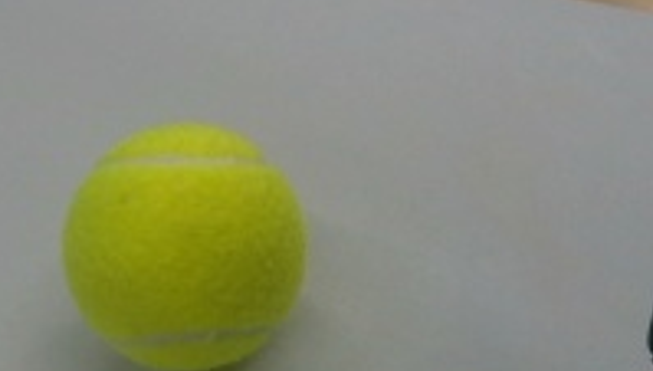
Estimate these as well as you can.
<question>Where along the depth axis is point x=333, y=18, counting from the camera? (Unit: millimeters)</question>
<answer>363 millimeters.</answer>
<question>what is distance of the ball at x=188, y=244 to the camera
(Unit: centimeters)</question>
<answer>16.5 centimeters.</answer>
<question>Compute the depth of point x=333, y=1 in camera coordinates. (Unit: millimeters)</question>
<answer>377 millimeters.</answer>
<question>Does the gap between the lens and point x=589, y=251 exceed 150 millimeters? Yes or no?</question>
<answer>Yes.</answer>
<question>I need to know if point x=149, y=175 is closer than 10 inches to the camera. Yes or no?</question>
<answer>Yes.</answer>
